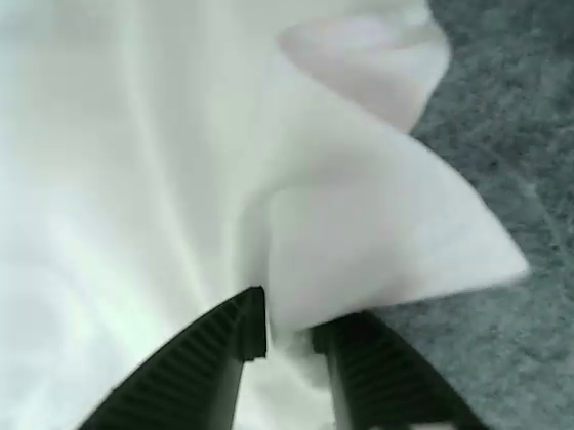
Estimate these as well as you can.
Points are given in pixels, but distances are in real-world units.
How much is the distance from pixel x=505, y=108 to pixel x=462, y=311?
About 6.7 cm.
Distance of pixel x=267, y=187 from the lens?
About 13.5 cm.
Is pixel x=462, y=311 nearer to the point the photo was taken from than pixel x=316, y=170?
No.
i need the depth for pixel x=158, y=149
About 14.2 cm.
